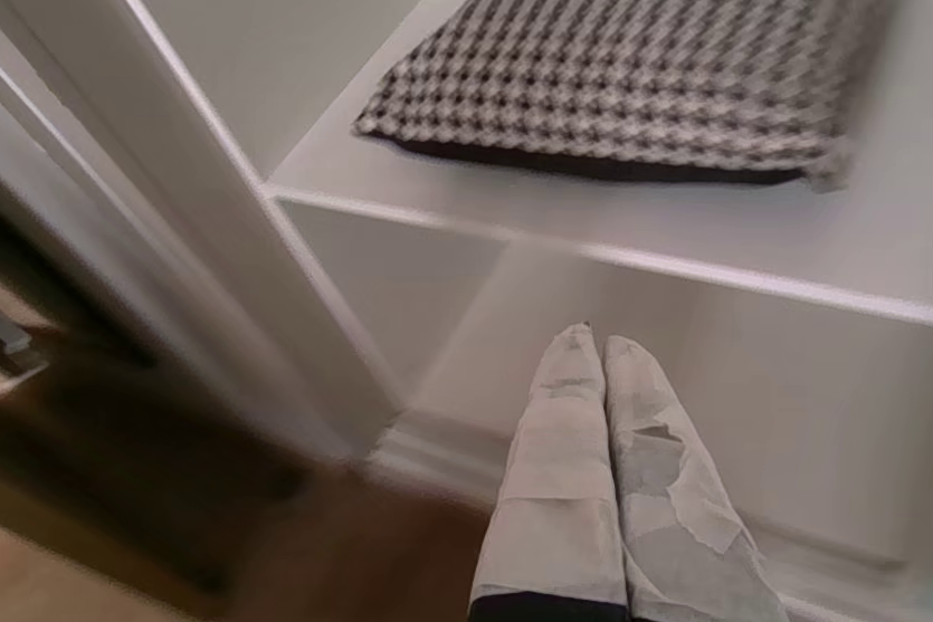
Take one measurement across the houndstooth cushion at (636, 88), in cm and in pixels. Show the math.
Real size ≈ 39.6 cm
Edge pixels: (378, 88), (856, 88)
Size in pixels = 856 − 378 = 478 px
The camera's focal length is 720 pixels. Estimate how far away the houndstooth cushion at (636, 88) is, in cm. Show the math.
Depth = focal length × real size / size in pixels = 720 × 39.6 / 478 = 59.6 cm
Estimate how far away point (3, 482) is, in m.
0.781
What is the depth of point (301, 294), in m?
0.893
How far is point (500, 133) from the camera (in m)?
0.591
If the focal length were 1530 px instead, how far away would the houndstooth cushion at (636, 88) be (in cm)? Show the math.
Depth = focal length × real size / size in pixels = 1530 × 39.6 / 478 = 126.8 cm
